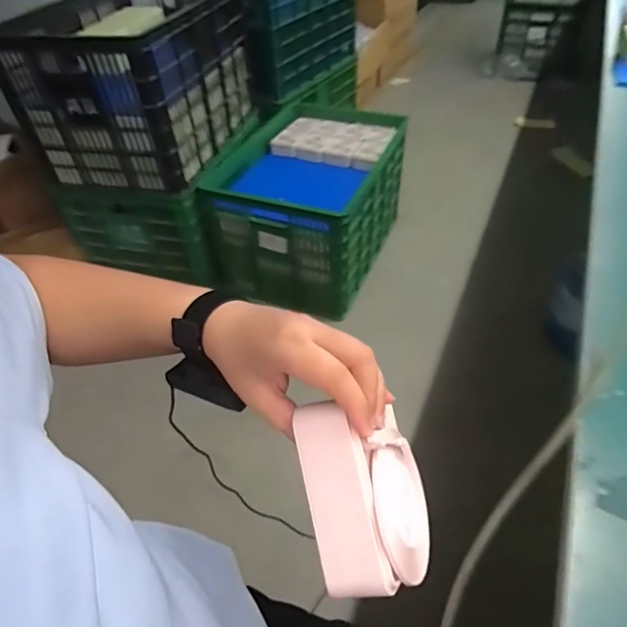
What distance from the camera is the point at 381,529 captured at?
0.299 m

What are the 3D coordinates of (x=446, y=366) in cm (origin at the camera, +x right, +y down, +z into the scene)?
(54.3, 21.7, 187.9)

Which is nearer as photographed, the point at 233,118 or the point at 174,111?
the point at 174,111

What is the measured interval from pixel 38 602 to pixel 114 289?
9.51 inches

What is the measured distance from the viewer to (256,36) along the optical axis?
1463mm

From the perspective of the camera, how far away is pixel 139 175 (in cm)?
125.1

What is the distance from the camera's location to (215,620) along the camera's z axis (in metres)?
0.357

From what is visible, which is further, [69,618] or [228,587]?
[228,587]

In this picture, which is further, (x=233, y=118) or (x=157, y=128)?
(x=233, y=118)

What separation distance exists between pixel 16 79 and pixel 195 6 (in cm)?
51.1

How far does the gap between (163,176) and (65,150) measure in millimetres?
270

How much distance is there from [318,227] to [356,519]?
3.308 ft

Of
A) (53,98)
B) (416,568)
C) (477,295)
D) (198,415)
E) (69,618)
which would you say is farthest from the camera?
(477,295)

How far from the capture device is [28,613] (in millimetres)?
195

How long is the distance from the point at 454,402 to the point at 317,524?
1.621 m

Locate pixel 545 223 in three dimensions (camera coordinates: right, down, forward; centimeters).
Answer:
(80.1, -31.0, 158.7)

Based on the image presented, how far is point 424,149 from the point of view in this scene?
2172 millimetres

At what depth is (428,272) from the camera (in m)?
1.635

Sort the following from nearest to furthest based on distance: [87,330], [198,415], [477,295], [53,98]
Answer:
1. [87,330]
2. [198,415]
3. [53,98]
4. [477,295]

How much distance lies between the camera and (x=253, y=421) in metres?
1.026

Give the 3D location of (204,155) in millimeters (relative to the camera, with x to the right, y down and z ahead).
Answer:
(-323, -468, 1360)

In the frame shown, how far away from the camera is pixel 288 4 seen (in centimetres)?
147.8

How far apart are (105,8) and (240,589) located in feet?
5.290
